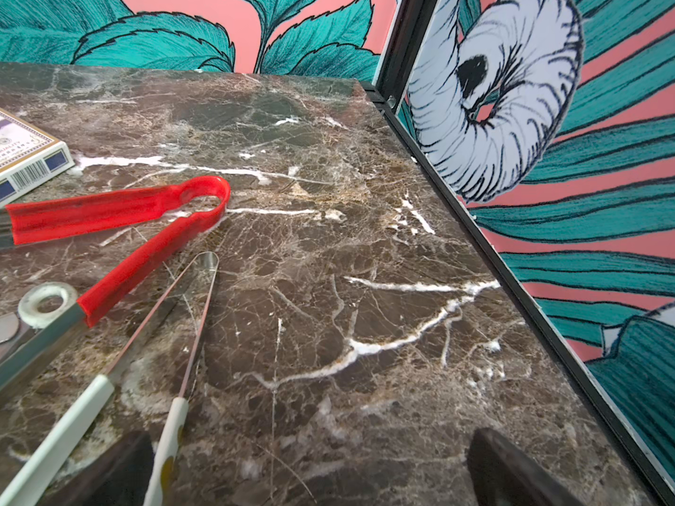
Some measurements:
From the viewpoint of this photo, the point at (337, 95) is 37.5 cm away.
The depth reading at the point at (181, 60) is 36.3 cm.
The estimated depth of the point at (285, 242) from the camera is 22.1 cm.
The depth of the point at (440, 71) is 40.3 cm.
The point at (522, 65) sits 31.1 cm from the camera.
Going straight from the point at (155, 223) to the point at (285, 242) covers 8.8 cm.
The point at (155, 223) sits 20.2 cm from the camera.
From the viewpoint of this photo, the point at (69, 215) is 15.1 cm away.
